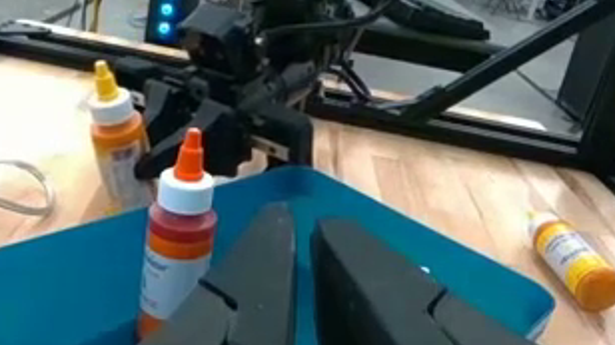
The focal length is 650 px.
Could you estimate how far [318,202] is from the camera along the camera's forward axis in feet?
1.470

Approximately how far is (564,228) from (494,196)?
0.146 meters

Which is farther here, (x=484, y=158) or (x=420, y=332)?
(x=484, y=158)

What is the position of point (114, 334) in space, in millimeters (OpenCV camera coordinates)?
(-111, 92, 368)

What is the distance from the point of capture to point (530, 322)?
1.184ft

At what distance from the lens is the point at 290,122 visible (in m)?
0.468

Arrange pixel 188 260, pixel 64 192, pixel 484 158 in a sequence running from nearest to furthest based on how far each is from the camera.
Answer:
pixel 188 260
pixel 64 192
pixel 484 158

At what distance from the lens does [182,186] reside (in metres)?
0.316

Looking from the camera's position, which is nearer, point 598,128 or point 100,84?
point 100,84

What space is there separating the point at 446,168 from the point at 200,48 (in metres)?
0.435

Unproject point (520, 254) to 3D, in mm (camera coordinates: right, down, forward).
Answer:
(201, 77, 645)

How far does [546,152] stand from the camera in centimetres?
95.6

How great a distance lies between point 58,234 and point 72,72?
0.572m

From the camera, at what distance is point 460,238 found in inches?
25.37

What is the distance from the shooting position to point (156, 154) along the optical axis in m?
0.433

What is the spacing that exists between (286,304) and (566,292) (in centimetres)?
57.5

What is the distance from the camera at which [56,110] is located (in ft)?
2.335

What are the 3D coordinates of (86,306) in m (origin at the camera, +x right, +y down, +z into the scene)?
(-0.121, 0.073, 0.350)

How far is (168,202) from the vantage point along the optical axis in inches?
12.55

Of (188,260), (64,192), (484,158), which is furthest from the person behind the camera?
(484,158)

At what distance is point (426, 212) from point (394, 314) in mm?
625

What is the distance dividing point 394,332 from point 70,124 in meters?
0.677

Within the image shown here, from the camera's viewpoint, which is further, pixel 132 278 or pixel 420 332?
pixel 132 278
